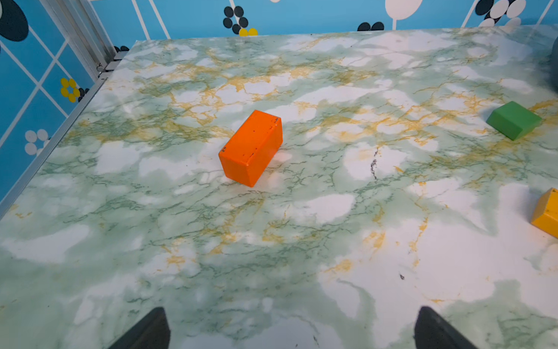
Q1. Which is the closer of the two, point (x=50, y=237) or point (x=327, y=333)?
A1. Looks like point (x=327, y=333).

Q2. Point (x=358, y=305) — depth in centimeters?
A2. The camera is 16.3cm from point (x=358, y=305).

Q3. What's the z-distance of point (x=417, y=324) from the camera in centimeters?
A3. Close to 9.2cm.

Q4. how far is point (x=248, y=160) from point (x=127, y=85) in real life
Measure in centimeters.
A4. They're about 23.3cm apart.

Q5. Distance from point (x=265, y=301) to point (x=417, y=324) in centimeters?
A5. ~10.1cm

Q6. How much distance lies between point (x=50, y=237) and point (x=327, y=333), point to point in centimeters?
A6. Roughly 22.5cm.

